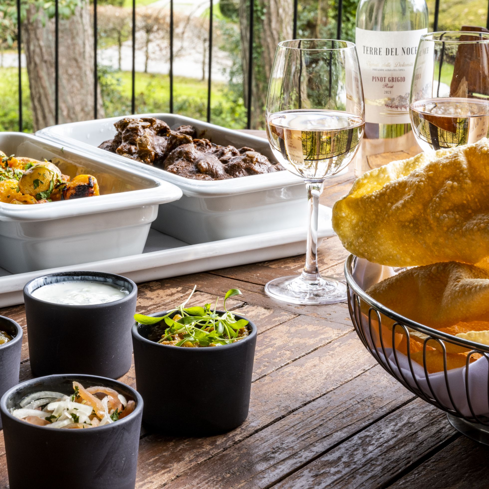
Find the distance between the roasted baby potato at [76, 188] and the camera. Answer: The camera is 89.8 cm from the roasted baby potato at [76, 188].
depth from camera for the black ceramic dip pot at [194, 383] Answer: Looks like 65.8 cm.
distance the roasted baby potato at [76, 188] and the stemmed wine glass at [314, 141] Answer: Best guess: 20.8 cm.
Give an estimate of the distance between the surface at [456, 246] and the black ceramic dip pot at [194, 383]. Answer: My estimate is 18.1 cm.
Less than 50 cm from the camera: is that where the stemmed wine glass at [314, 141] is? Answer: no
